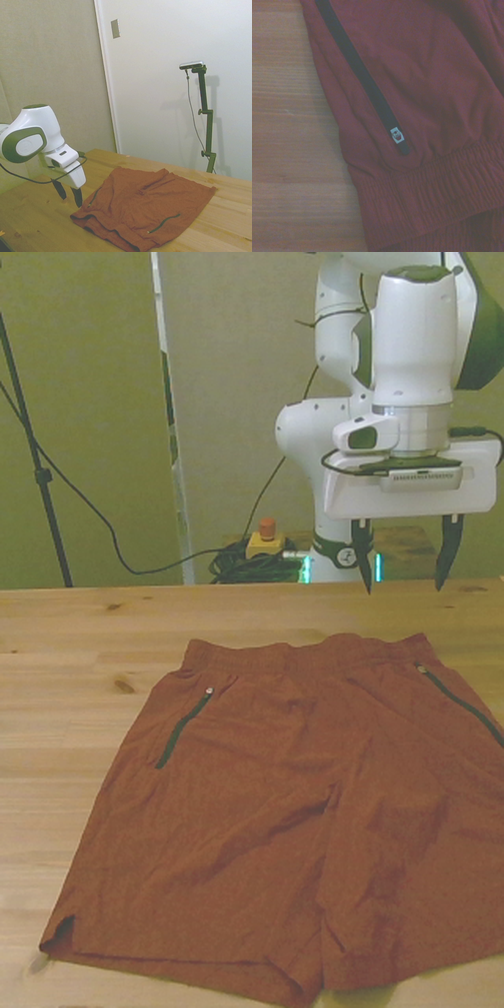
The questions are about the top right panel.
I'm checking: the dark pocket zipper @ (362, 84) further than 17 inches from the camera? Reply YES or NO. NO
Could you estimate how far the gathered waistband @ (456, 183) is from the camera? 8.8 inches
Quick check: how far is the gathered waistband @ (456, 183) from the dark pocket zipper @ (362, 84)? 3.9 inches
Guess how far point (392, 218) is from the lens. 8.6 inches
